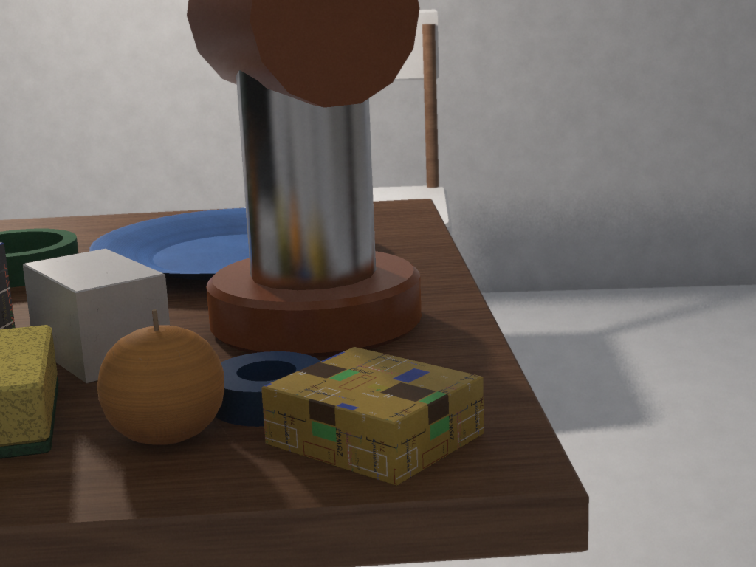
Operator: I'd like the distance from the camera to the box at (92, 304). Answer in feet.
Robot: 2.1
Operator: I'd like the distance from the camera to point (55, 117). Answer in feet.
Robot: 10.6
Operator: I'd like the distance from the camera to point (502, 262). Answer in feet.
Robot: 10.9
